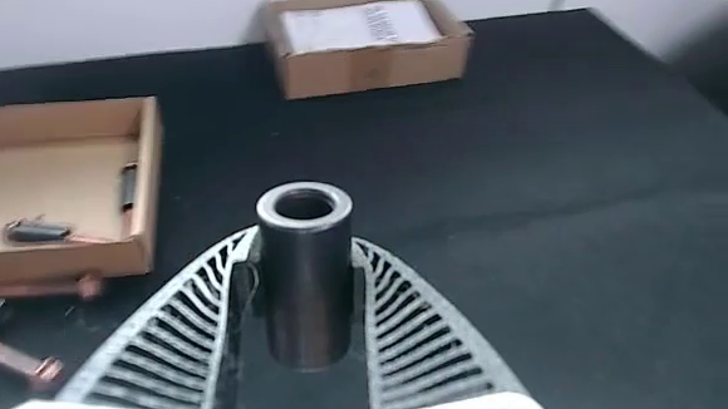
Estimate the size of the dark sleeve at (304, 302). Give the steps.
Physical size ≈ 4.2 cm
Endpoints: (303, 182), (306, 370)
Apparent size = √((306 − 303)² + (370 − 182)²) = 188 px
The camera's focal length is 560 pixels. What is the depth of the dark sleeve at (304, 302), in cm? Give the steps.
Depth = focal length × physical size / apparent size = 560 × 4.2 / 188 = 12.5 cm
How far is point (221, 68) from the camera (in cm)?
57.6
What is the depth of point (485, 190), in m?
0.455
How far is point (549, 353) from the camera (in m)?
0.351
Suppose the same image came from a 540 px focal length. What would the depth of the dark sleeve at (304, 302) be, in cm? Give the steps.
Depth = focal length × physical size / apparent size = 540 × 4.2 / 188 = 12.1 cm
